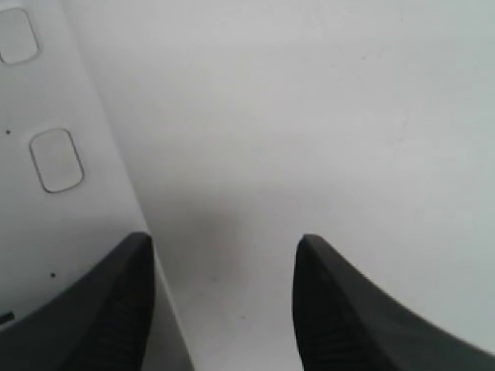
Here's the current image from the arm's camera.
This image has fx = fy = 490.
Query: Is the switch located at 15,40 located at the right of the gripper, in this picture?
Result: Nope
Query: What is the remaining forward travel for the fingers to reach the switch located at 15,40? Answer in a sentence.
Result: The remaining forward travel before the fingers are even with the switch located at 15,40 is 2in.
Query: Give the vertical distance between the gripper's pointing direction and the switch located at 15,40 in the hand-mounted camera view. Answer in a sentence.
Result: Seen from the wrist camera, the switch located at 15,40 sits off the gripper axis vertically, at 2in up.
